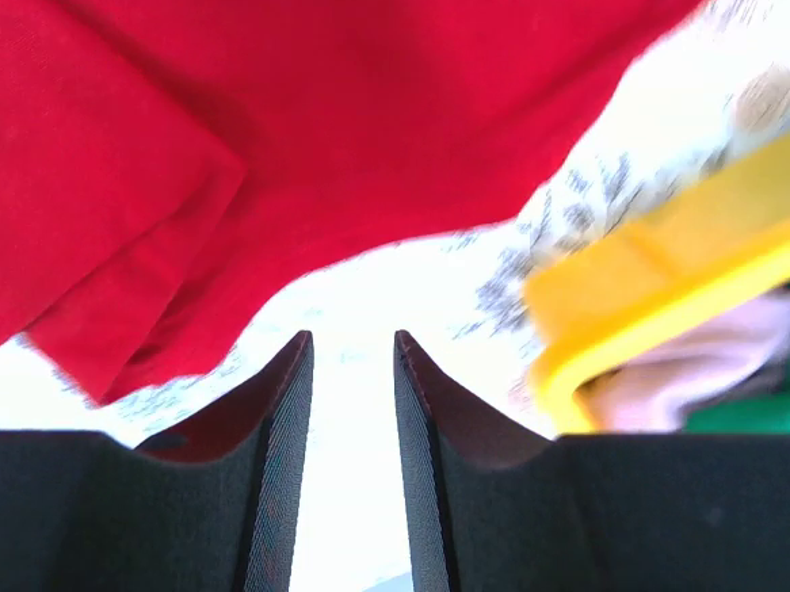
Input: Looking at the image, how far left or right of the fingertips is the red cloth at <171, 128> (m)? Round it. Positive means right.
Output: -0.06
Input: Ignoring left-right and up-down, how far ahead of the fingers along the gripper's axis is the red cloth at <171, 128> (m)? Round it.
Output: 0.06
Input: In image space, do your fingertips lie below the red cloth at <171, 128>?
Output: yes
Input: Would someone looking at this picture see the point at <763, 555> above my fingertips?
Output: no
